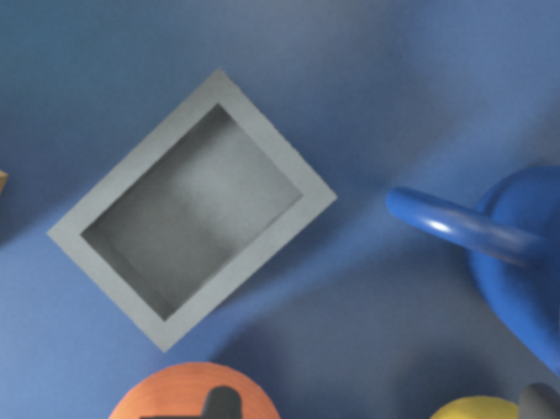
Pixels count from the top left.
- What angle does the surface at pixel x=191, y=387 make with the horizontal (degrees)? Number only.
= 75
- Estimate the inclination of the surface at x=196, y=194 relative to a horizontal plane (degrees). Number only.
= 0
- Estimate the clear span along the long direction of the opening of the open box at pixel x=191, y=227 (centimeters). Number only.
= 7.2
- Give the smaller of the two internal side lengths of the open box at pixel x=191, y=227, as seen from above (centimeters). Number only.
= 4.6
